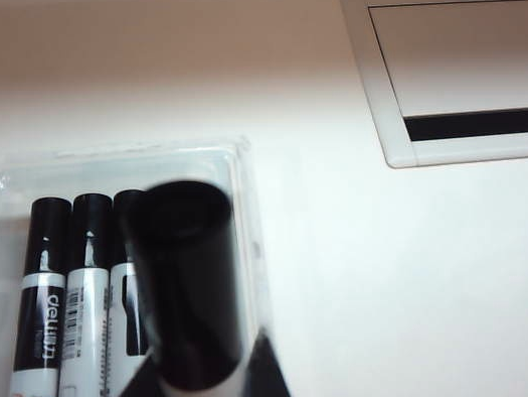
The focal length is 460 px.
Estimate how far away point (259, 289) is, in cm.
18.7
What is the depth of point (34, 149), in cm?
21.4
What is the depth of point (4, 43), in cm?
24.5
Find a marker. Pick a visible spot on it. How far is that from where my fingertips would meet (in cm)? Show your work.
Where the fingertips would meet: pixel (215, 347), depth ≈ 9.5 cm
Marker: pixel (35, 370), depth ≈ 15.4 cm
Ahead = object depth - fingertip depth = 15.4 - 9.5 = 5.9 cm
Right of the fingertips ≈ -6.6 cm
Down from the fingertips ≈ 3.1 cm
Distance = √(ahead² + right² + down²) = √(5.9² + (-6.6)² + 3.1²) = 9.4 cm
